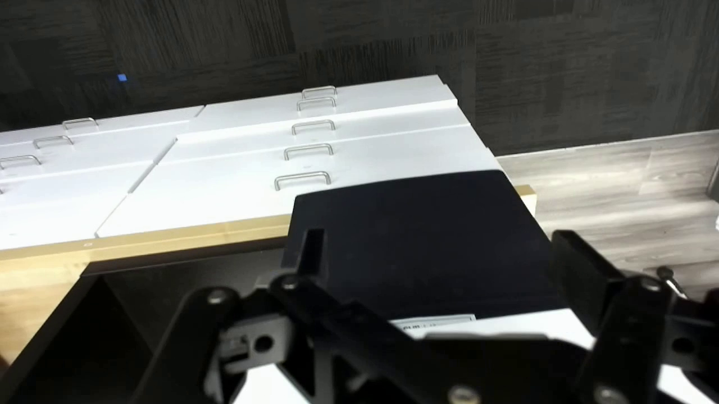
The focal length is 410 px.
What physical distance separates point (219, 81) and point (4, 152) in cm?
70.9

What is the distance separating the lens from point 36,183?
104.2 centimetres

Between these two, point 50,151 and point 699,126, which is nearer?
point 50,151

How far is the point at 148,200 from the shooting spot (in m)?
0.88

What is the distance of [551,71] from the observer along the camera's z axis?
157.2cm

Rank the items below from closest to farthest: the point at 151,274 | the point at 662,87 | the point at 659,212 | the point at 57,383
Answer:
the point at 57,383 < the point at 151,274 < the point at 662,87 < the point at 659,212

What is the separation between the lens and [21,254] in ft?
2.51

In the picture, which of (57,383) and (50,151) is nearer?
(57,383)

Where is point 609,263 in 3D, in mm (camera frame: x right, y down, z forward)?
(78, 19, 130)

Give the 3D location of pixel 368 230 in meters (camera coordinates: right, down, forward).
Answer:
(0.008, 0.036, 0.540)

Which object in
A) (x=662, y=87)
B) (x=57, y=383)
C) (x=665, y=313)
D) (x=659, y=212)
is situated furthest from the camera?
(x=659, y=212)

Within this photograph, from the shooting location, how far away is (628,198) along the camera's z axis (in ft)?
6.12

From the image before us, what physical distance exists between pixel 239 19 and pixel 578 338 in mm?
1512

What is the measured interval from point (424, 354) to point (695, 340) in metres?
0.09

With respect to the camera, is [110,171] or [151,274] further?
[110,171]

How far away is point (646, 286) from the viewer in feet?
0.38

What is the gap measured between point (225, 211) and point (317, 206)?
0.27 meters

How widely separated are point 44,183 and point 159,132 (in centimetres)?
33.7

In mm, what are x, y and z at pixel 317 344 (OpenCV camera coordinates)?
(-10, 32, 95)

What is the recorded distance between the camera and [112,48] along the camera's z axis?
1.49 m

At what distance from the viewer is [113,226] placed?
31.58 inches

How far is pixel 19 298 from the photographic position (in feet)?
2.63

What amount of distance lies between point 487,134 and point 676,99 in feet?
2.44
